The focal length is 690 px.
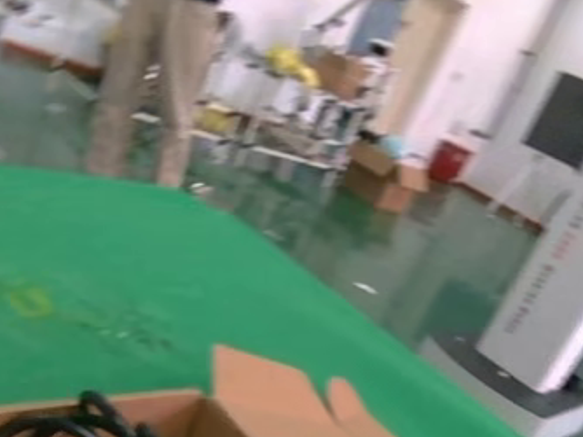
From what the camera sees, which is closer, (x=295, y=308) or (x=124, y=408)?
(x=124, y=408)

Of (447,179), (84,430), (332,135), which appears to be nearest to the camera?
(84,430)

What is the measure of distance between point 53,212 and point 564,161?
19.880 feet

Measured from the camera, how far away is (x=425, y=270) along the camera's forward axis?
4439mm

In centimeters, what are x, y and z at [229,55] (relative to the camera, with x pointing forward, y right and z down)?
(462.6, -40.6, -105.2)

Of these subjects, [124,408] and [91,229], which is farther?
[91,229]

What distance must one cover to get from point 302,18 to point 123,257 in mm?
5330

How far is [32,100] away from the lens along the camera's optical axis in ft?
13.997

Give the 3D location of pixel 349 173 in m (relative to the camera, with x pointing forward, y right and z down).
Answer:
(5.775, 0.483, -0.357)

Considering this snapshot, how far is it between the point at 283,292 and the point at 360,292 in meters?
2.843

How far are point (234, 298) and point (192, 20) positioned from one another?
7.183ft

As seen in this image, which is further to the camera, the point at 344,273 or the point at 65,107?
the point at 65,107

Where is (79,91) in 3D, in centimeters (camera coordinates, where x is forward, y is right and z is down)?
(497.3, -150.1, -88.3)

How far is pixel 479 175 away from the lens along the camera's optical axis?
23.616 ft

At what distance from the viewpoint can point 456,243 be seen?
5.469 meters

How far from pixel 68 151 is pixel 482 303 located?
2.566 m

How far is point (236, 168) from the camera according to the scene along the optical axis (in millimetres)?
4948

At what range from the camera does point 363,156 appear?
5.696 meters

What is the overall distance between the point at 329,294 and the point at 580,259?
1.693 meters

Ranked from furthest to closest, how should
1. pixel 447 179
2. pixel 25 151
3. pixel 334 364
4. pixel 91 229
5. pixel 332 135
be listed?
pixel 447 179, pixel 332 135, pixel 25 151, pixel 91 229, pixel 334 364

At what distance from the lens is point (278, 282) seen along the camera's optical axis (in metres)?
0.812

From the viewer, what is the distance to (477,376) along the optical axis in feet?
7.309

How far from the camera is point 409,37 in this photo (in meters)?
6.449
